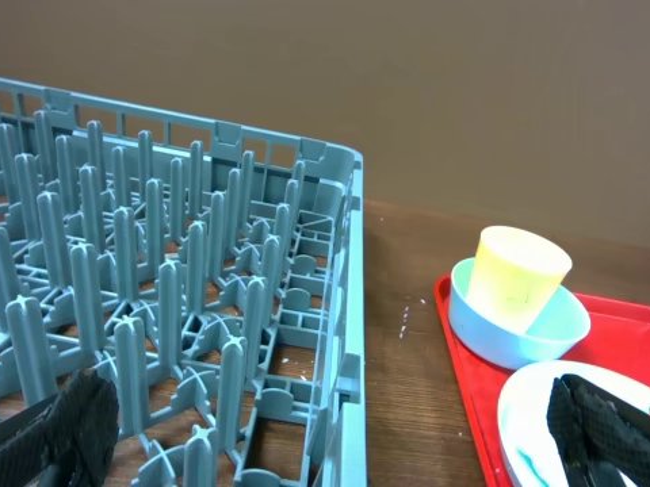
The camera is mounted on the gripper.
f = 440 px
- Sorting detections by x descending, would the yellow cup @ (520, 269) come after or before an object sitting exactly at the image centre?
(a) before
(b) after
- a
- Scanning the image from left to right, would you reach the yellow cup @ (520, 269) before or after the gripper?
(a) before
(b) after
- b
